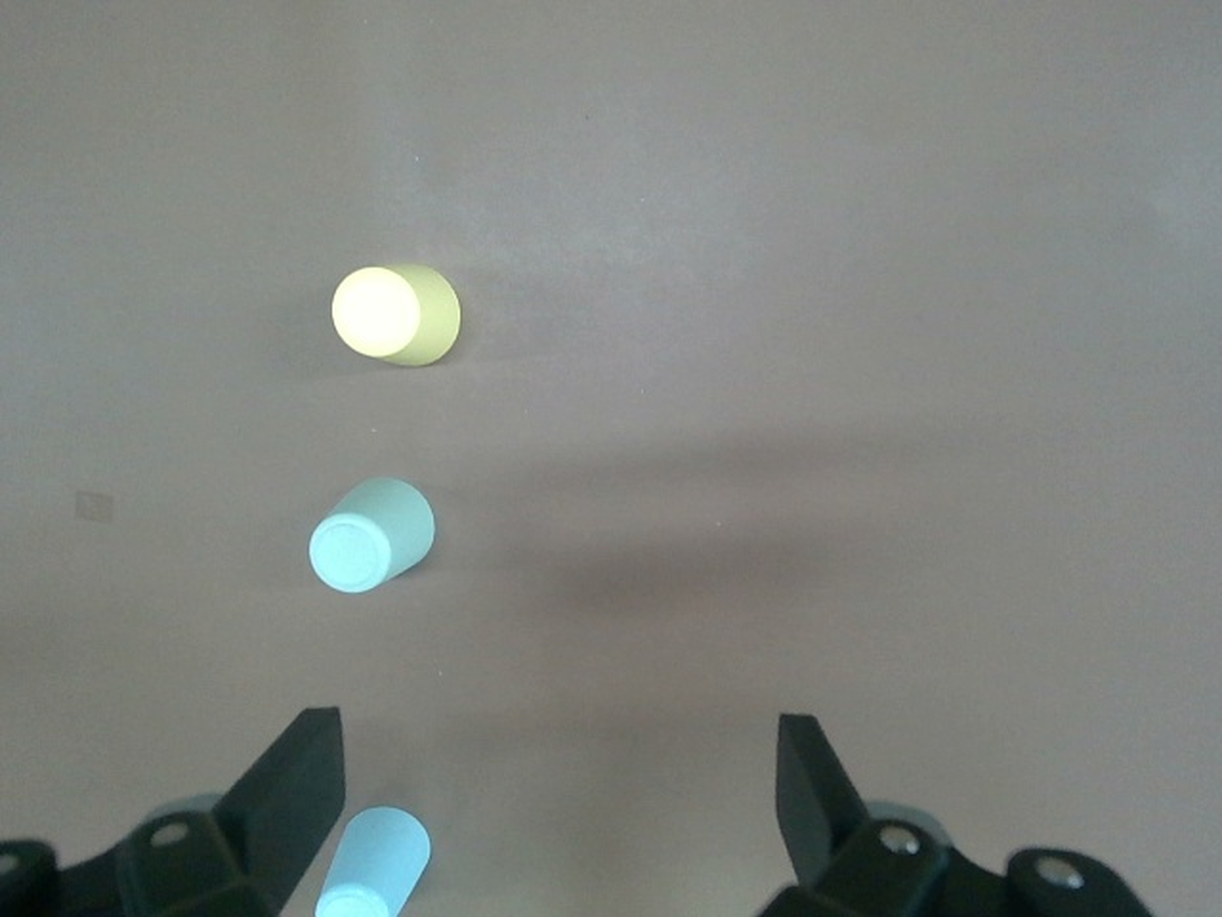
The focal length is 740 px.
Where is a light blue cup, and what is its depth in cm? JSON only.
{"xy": [375, 535], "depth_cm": 49.4}
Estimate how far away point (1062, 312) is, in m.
0.546
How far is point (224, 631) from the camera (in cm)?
59.6
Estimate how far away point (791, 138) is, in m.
0.528
